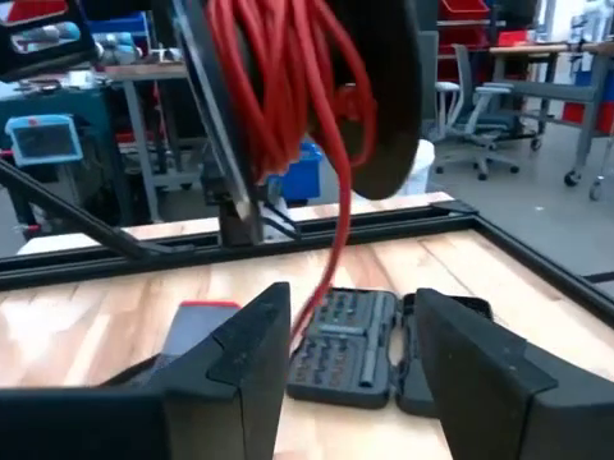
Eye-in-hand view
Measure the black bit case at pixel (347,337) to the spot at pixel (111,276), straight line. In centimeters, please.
It's about 35.6 centimeters.
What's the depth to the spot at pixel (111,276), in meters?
Estimated at 0.573 meters.
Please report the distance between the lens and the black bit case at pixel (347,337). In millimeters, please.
Roughly 395 millimeters.
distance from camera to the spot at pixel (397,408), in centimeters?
The camera is 33.6 centimeters from the spot at pixel (397,408).
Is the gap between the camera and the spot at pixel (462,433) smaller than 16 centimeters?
Yes.
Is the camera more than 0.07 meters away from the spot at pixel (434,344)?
Yes.
